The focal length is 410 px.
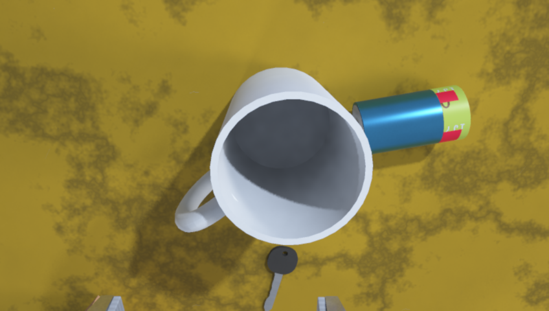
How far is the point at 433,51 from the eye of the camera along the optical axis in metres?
0.251

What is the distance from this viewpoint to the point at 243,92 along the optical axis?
0.205 m

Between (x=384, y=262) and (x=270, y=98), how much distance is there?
0.614 feet

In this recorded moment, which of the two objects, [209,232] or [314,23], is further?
[209,232]

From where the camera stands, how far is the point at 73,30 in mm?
240

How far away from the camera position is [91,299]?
0.973ft

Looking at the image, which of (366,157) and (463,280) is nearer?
(366,157)

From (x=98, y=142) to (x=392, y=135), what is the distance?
0.183 m

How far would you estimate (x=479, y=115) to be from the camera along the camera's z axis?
10.42 inches

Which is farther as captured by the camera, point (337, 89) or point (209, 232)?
point (209, 232)

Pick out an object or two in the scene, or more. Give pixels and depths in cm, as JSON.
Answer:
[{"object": "battery", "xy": [414, 118], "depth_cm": 23.1}, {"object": "key", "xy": [279, 268], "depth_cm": 29.1}, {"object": "mug", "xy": [283, 163], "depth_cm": 26.6}]

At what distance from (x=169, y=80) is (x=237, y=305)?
17.0 cm

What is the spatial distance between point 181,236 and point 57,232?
0.278 ft

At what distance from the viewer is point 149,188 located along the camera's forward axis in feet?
0.893

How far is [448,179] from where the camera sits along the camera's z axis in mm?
277

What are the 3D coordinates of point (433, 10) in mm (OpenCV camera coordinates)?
(95, -87, 244)

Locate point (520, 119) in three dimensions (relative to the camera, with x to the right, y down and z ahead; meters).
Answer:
(0.161, -0.024, 0.266)

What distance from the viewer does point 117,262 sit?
28.8cm
